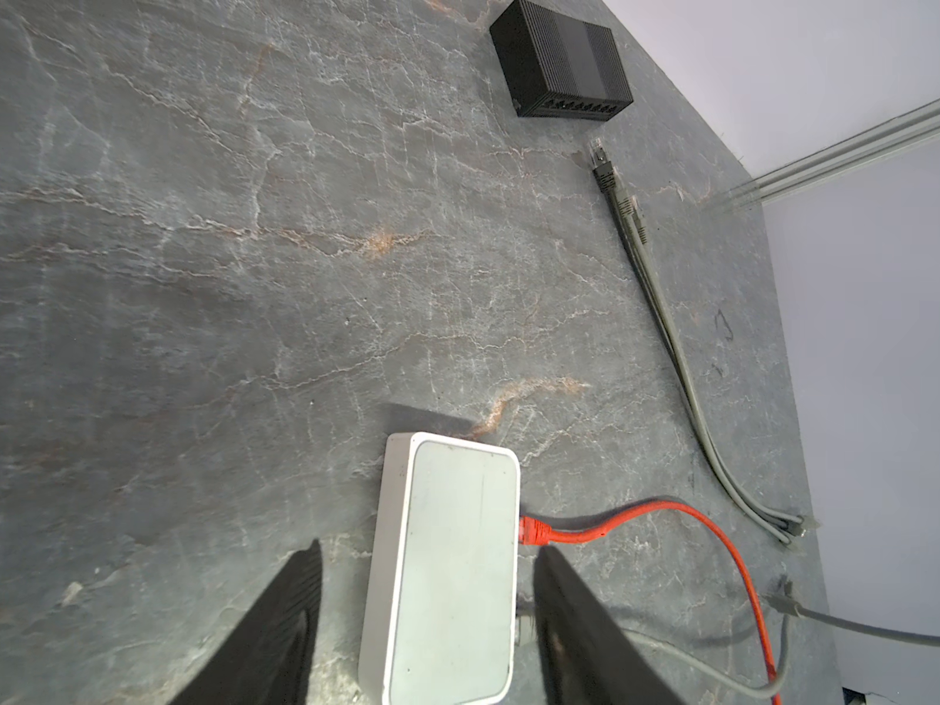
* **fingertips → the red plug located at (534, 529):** 15.5 centimeters
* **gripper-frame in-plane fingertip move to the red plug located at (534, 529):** right by 6.8 centimeters, then down by 10.0 centimeters
